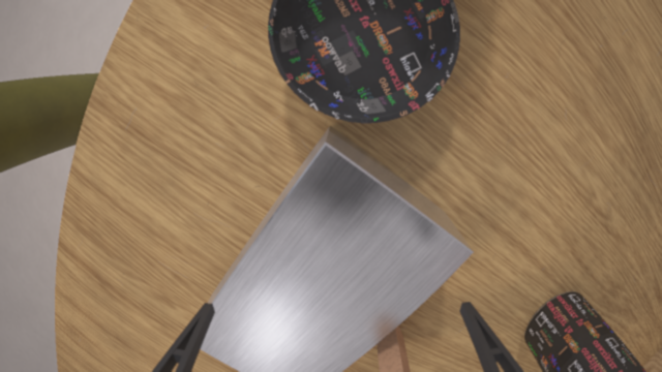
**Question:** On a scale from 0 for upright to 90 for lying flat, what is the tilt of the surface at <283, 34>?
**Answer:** About 29 degrees

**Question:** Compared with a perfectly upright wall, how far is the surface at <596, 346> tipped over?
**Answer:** About 0 degrees

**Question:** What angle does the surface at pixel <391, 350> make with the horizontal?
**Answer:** About 90 degrees

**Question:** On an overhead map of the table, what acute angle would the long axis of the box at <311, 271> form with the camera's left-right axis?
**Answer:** About 54 degrees

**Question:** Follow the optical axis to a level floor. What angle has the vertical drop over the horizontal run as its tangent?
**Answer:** About 71 degrees

